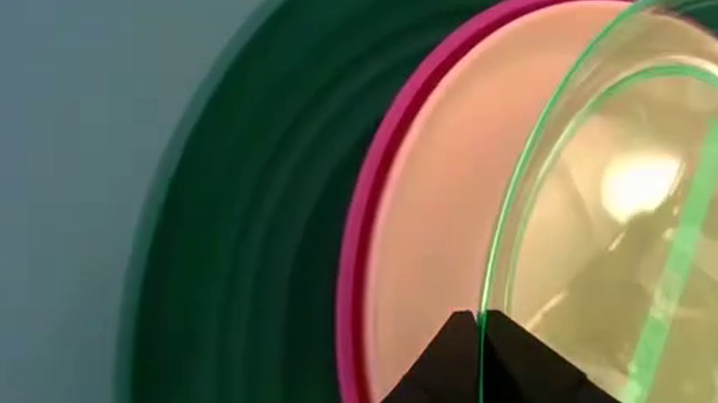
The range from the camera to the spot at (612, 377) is 13.9 cm.
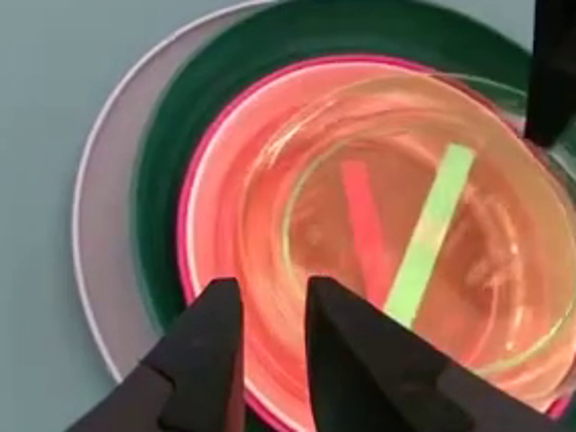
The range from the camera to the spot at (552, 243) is 34.2 cm.
